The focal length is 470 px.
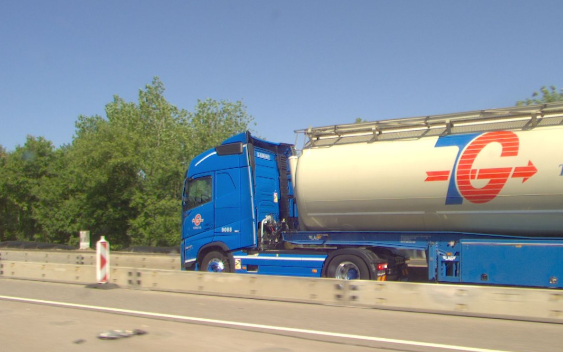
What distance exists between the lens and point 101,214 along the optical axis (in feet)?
113

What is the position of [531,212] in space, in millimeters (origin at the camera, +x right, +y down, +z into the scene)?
(4774, 646, 8535)

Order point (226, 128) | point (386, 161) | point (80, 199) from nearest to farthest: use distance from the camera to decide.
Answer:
point (386, 161) < point (226, 128) < point (80, 199)

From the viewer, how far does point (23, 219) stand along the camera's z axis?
4030cm

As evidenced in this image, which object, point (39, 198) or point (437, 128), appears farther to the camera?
point (39, 198)

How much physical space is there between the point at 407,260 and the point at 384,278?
38.7 inches

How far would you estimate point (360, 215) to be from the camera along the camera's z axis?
10496 millimetres

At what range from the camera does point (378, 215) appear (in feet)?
33.7

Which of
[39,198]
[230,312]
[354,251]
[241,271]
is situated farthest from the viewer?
[39,198]

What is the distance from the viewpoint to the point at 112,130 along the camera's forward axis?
32.6 metres

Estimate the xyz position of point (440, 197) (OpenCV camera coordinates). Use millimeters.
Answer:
(3273, 414, 9351)

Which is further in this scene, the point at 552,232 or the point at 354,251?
the point at 354,251

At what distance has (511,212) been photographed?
28.6 feet

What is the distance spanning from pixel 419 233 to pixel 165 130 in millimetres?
30667

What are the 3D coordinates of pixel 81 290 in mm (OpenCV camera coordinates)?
(-4955, 2762, 11815)

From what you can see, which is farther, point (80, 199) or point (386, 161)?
point (80, 199)

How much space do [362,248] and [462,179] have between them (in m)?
2.97

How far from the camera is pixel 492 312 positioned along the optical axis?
7532mm

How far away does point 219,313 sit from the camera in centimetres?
839

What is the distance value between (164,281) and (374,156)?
591 centimetres

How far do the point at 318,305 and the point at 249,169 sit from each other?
13.4 feet

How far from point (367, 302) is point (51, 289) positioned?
8215mm

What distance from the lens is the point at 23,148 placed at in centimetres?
4180
